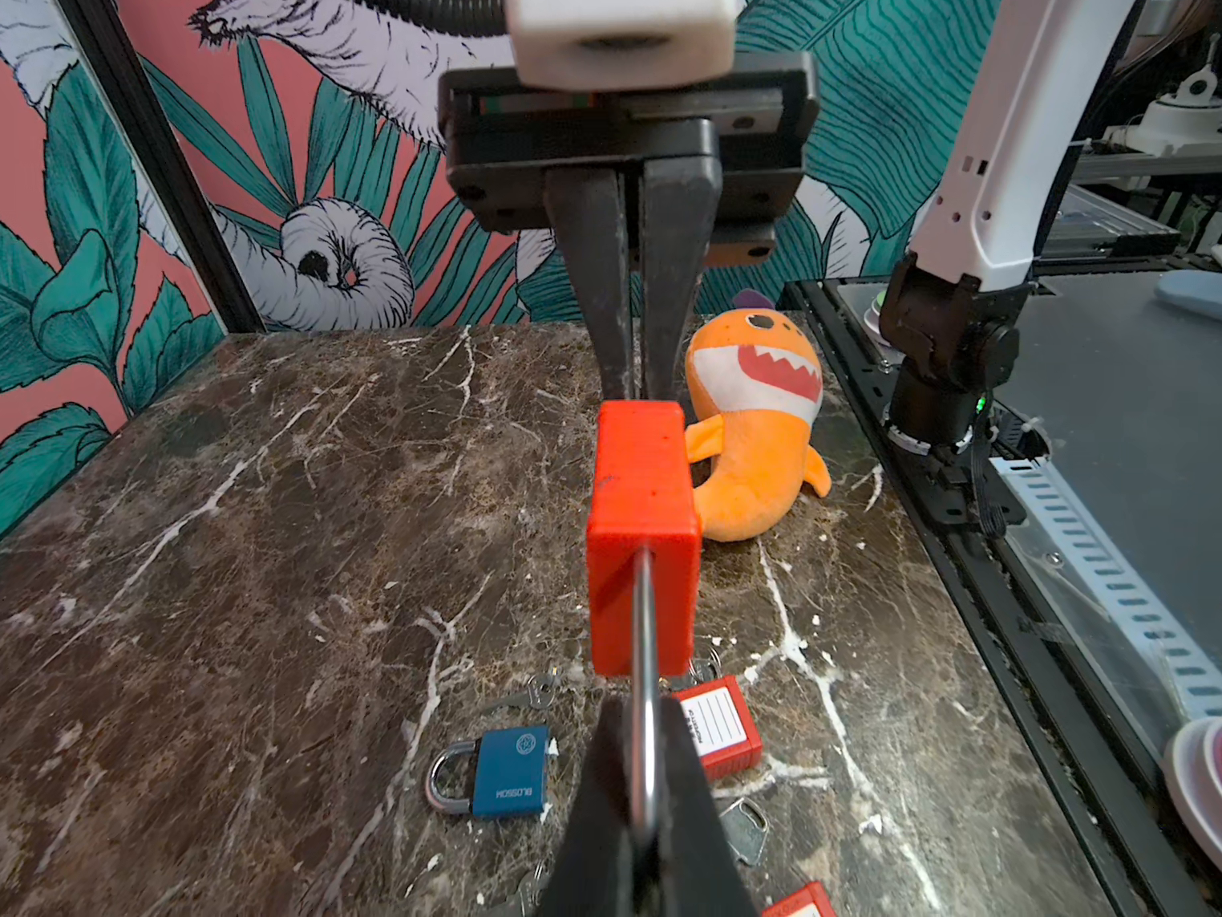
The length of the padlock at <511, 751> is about 6.4 cm.
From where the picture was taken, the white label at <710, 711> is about 28.7 cm away.
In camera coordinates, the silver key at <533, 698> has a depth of 31.5 cm.
